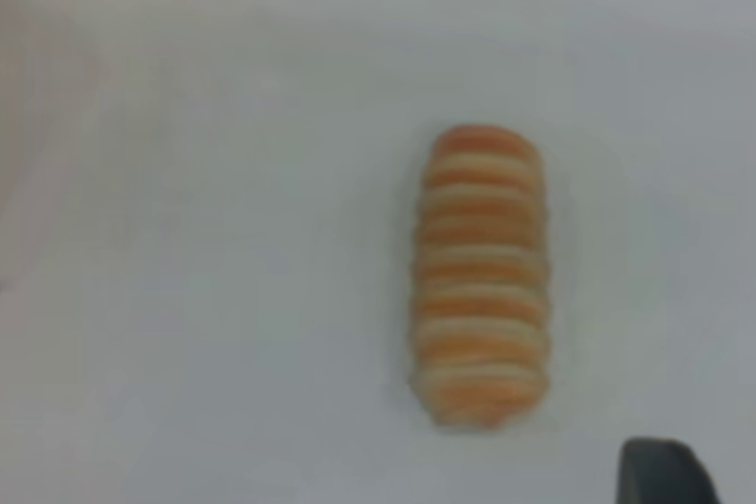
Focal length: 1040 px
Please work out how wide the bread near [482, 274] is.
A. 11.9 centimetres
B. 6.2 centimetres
B

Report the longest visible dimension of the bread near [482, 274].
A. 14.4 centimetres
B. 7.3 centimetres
A

